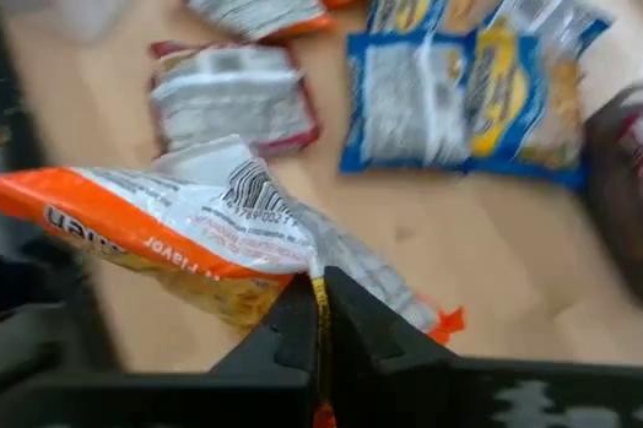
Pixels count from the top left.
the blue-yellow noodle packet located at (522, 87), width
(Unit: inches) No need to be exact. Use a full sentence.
The true width of the blue-yellow noodle packet located at (522, 87) is 4 inches.

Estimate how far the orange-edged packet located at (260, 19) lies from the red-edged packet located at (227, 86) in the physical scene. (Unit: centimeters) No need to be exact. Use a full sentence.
The segment joining the red-edged packet located at (227, 86) and the orange-edged packet located at (260, 19) has a length of 8 centimeters.

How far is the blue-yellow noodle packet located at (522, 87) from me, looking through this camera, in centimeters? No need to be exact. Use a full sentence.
In this image, the depth of the blue-yellow noodle packet located at (522, 87) is roughly 36 centimeters.

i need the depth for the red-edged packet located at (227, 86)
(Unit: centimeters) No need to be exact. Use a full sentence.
From the viewpoint of this photo, the red-edged packet located at (227, 86) is 34 centimeters away.

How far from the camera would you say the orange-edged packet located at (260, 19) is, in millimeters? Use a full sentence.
From where the picture was taken, the orange-edged packet located at (260, 19) is about 360 millimeters away.

